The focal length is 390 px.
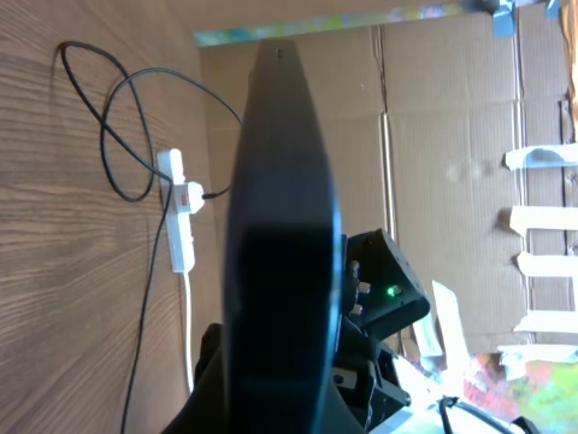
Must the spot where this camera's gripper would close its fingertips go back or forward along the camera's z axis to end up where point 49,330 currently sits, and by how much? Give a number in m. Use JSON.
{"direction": "forward", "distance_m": 0.224}

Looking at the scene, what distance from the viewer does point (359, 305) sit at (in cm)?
28.5

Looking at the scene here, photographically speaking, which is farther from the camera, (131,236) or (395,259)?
(131,236)

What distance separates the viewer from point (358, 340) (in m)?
0.299

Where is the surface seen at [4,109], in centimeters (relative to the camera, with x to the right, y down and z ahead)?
(-22.3, -8.5, 28.4)

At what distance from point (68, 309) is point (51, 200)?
10.2cm

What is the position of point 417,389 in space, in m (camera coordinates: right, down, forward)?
(0.105, 0.143, 0.332)

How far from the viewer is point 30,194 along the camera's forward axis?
0.307 metres

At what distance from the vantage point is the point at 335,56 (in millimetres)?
952

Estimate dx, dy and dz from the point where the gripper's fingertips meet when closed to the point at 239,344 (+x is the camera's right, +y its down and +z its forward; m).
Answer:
(0.004, -0.017, -0.044)

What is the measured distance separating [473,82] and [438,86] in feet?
0.255

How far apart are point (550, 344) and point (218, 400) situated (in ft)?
3.767

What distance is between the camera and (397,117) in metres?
0.956

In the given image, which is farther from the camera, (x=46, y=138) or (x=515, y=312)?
(x=515, y=312)

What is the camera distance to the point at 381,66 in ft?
3.112

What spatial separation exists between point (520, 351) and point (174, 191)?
90.8 cm

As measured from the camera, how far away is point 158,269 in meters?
0.579

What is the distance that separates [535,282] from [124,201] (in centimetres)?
94.6

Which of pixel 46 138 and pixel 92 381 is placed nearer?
pixel 46 138

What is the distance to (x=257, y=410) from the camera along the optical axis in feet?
0.180

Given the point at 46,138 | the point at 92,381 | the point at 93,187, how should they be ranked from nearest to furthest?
the point at 46,138, the point at 92,381, the point at 93,187

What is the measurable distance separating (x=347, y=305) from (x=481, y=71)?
0.868 meters

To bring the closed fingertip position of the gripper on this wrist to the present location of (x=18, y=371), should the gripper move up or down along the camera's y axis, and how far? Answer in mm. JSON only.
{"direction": "down", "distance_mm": 85}

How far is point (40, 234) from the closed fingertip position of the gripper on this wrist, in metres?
0.300

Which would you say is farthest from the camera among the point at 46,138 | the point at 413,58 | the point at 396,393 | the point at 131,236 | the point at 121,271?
the point at 413,58

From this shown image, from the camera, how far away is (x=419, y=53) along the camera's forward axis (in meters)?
0.944

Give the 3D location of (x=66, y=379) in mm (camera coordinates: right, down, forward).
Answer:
(-202, 148, 336)
